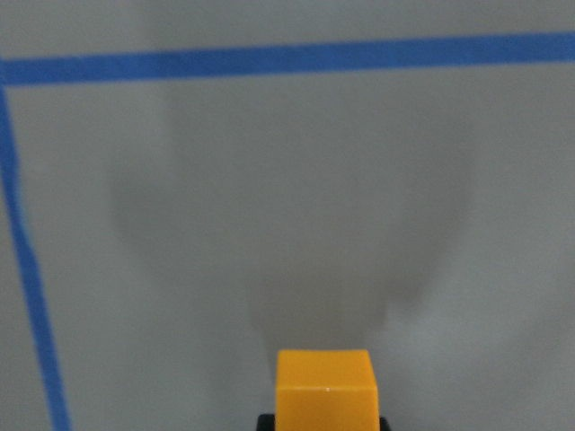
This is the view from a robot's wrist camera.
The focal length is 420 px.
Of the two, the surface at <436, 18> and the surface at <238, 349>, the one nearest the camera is the surface at <436, 18>.
